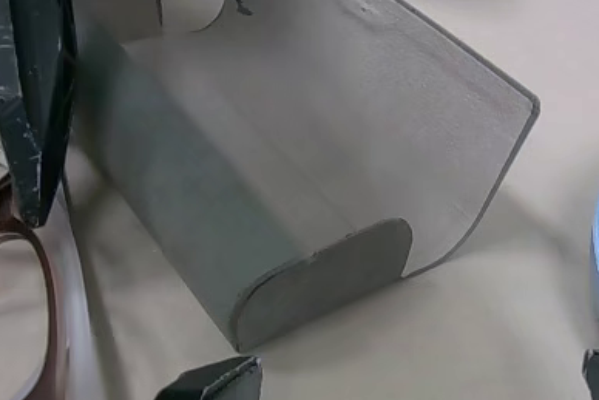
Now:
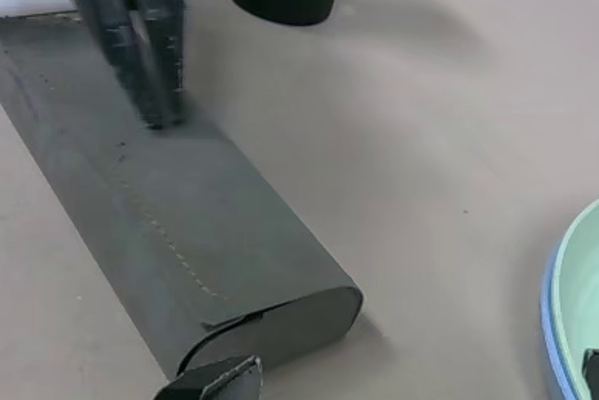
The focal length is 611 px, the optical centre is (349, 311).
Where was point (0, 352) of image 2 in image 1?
[12, 320]
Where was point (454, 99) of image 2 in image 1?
[482, 44]
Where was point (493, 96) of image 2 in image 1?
[522, 39]
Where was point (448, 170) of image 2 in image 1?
hidden
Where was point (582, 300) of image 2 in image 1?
out of view
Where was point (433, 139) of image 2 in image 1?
hidden
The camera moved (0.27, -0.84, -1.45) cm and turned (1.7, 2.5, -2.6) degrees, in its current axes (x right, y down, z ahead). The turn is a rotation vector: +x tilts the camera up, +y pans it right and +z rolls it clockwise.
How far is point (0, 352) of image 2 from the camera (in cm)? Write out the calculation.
Match in image 1: (12, 320)
Lens distortion: small
Corrected for the turn = (12, 320) rotated by (-1.7, -2.5, 2.6) degrees = (-24, 322)
Parallax in y = 322 - 352 = -30 px
Pixels from centre = 322 - 311 = 11 px
Depth = (focal length × move down - pixels from centre × move ahead) / parallax = (611 × (-0.84) - 11 × (-1.45)) / (-30) = (-513.24 - (-15.95)) / (-30) = -497.29 / (-30) = 16.6 cm
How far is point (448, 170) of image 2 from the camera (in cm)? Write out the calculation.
Match in image 1: hidden, so can't triangulate
Estimated depth ≈ 26.9 cm
